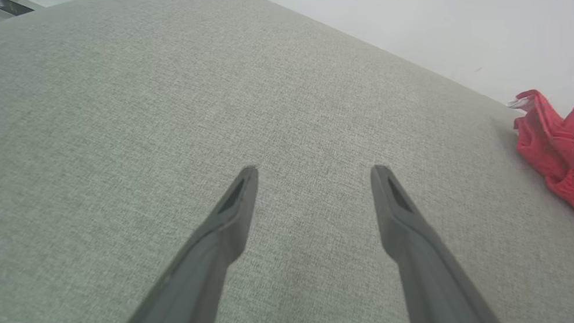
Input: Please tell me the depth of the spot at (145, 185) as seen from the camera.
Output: Approximately 17.5 cm.
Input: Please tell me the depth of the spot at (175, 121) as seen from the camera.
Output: Approximately 20.6 cm.
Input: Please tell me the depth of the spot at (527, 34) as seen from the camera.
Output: Approximately 50.4 cm.
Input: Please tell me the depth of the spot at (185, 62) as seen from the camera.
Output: Approximately 25.3 cm.
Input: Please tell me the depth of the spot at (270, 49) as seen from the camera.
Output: Approximately 30.2 cm.
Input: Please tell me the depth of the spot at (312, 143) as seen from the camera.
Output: Approximately 21.8 cm.
